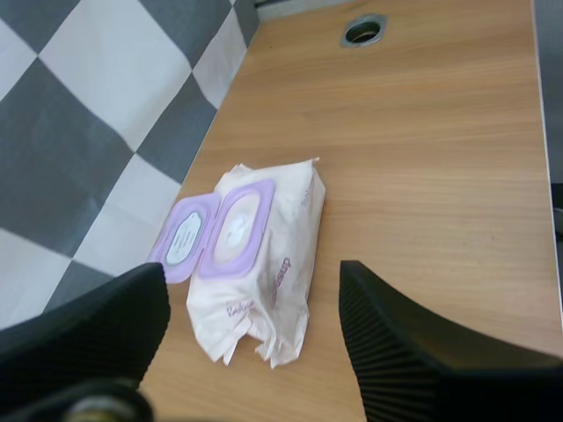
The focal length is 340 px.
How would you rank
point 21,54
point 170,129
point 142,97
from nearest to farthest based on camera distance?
point 21,54, point 142,97, point 170,129

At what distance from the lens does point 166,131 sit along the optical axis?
49.4cm

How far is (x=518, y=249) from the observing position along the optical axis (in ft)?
0.979

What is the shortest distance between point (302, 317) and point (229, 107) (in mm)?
389

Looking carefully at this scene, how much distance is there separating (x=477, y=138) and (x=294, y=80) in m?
0.293

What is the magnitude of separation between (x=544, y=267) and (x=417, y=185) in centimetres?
13.5

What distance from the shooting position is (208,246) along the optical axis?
336 mm

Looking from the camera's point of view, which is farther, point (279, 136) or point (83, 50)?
point (279, 136)

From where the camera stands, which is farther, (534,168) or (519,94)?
(519,94)

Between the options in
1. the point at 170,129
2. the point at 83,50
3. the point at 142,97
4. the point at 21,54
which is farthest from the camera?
the point at 170,129

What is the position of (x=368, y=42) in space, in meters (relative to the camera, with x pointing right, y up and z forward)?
(0.123, 0.256, 0.520)

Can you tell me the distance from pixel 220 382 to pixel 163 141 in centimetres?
33.1

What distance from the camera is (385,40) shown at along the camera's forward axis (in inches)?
20.08

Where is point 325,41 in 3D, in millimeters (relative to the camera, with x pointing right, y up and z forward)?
(62, 280, 567)

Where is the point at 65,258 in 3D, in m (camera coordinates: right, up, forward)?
(-0.253, -0.056, 0.385)

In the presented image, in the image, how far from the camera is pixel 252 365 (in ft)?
1.099

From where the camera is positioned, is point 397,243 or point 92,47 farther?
point 92,47

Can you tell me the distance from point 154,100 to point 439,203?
0.384 metres

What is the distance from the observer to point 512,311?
27.7 centimetres

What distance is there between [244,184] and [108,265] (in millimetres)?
211

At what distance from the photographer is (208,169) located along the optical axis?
0.508 metres

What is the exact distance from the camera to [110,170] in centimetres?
42.4

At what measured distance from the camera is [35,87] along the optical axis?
33.0 cm
